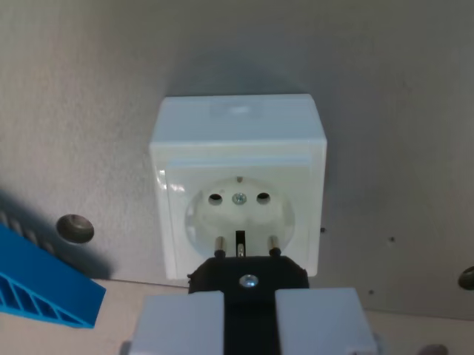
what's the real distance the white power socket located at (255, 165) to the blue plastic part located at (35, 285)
127 millimeters

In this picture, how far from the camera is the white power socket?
151 millimeters

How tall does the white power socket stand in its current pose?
51 millimeters

